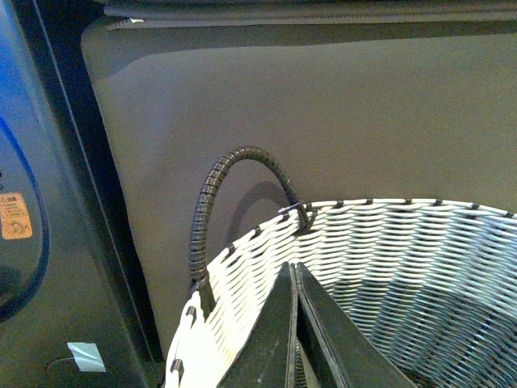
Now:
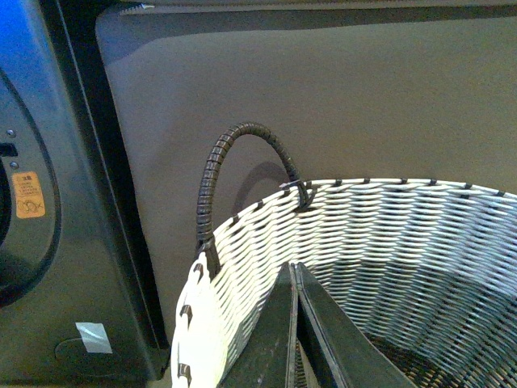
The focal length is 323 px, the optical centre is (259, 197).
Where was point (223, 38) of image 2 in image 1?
[218, 54]
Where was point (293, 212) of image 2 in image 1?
[292, 235]
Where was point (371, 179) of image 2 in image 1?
[374, 200]
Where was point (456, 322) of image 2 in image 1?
[460, 343]
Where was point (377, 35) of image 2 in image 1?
[382, 51]
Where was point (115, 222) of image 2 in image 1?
[106, 243]
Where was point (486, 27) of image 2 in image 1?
[498, 44]
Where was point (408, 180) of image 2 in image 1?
[412, 200]
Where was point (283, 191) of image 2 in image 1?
[281, 216]
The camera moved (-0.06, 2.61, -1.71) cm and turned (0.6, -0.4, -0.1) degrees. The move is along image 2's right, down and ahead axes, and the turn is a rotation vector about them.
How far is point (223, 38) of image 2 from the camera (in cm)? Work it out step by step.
Same point in image 1: (218, 54)
Lens distortion: small
With the camera's turn undone = (218, 54) rotated by (-0.6, 0.4, 0.1) degrees = (221, 58)
Parallax in y = 58 - 38 = 20 px
Pixels from centre = 58 - 197 = -139 px
Depth = (focal length × move down - pixels from centre × move ahead) / parallax = (323 × 2.61 - (-139) × (-1.71)) / 20 = (843.03 - 237.69) / 20 = 605.34 / 20 = 30.3 cm
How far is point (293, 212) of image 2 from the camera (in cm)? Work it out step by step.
Same point in image 1: (292, 235)
Lens distortion: small
With the camera's turn undone = (292, 235) rotated by (-0.6, 0.4, 0.1) degrees = (294, 239)
Parallax in y = 239 - 212 = 27 px
Pixels from centre = 239 - 197 = 42 px
Depth = (focal length × move down - pixels from centre × move ahead) / parallax = (323 × 2.61 - 42 × (-1.71)) / 27 = (843.03 - (-71.82)) / 27 = 914.85 / 27 = 33.9 cm
